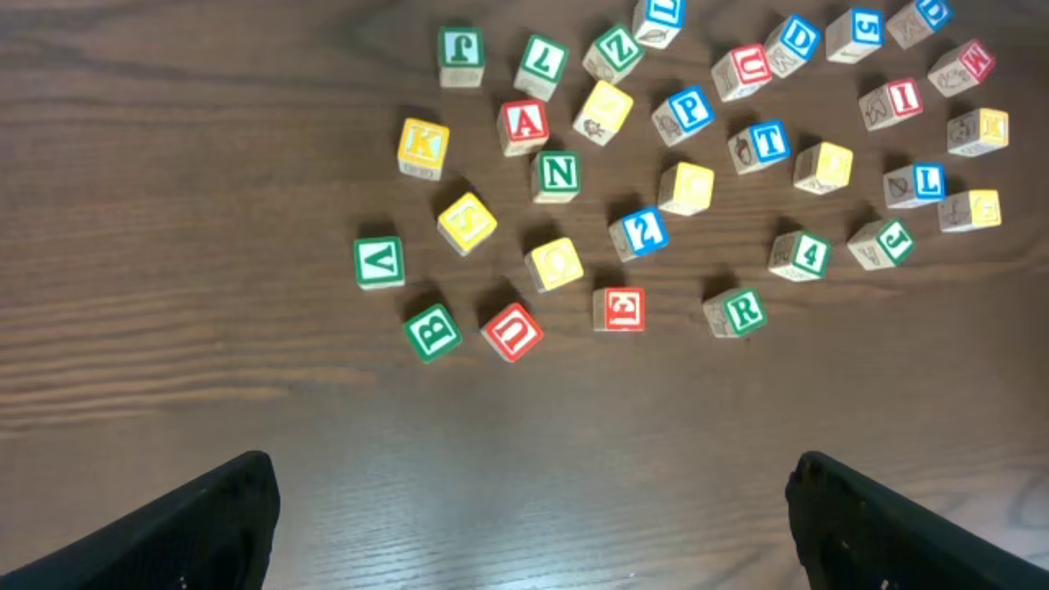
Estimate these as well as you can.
- Which direction, left or right from the camera's perspective, does the yellow block at [423, 136] travel if someone pushes it directly away from the wooden cube at [821, 166]? Format: JSON
- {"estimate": "left"}
- If the wrist rolled 180 degrees so the camera is upside down, would the yellow block at [423, 136] show up to the right or left of the wooden cube at [821, 166]? Format: JSON
- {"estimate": "right"}
